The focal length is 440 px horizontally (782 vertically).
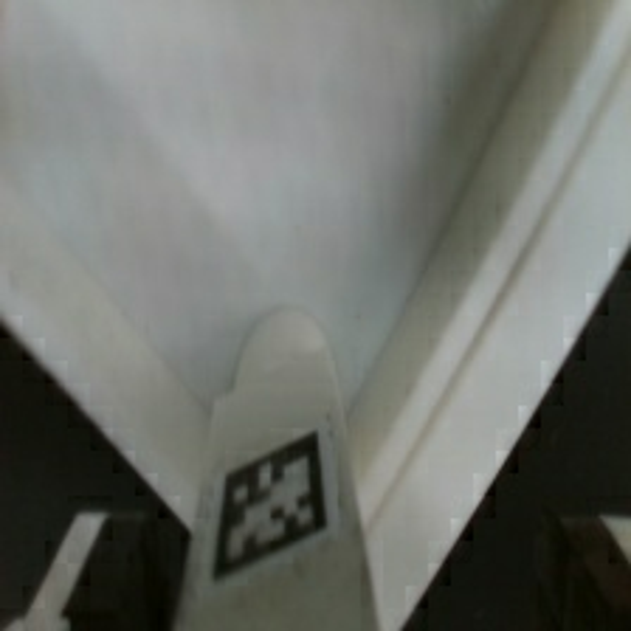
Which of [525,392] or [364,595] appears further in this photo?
[525,392]

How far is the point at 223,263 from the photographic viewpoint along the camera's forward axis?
13.4 cm

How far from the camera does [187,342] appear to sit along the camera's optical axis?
0.14 meters

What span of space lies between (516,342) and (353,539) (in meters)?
0.07

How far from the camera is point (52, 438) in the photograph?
138mm

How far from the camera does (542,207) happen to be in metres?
0.12

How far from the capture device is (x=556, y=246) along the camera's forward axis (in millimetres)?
117

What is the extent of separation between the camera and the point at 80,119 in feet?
0.40

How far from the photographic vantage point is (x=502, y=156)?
12.0cm

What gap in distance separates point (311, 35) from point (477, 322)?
6.4 cm

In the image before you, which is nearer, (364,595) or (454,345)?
(364,595)

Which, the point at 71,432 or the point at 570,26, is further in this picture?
the point at 71,432

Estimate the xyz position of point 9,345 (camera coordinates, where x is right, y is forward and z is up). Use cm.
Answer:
(-9.2, 13.2, -0.6)

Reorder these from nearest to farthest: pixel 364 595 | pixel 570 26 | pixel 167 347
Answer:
pixel 364 595, pixel 570 26, pixel 167 347

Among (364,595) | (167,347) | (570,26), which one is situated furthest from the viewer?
(167,347)

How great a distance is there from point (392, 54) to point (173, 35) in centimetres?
6.2

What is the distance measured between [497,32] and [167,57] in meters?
0.10

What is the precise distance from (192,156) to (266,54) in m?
0.03

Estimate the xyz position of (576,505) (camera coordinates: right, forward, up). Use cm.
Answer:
(9.6, 16.7, -4.1)

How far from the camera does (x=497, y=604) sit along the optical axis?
170mm

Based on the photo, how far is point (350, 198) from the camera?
13.6 cm

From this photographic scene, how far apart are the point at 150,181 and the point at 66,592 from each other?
0.07 meters

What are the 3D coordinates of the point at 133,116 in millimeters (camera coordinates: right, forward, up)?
(-52, 124, 30)
